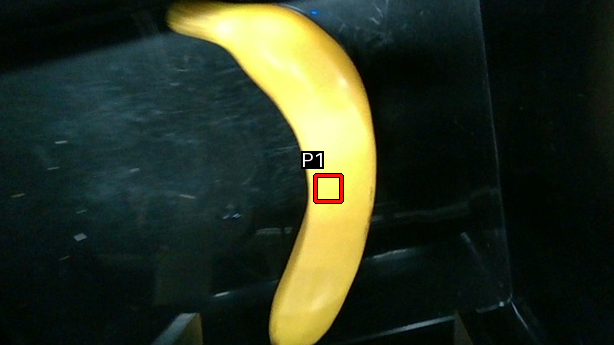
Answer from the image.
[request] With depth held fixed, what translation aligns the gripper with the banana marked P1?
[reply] Left 0.3cm / up 4.6cm
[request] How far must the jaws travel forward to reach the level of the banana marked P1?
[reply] ~3.3cm
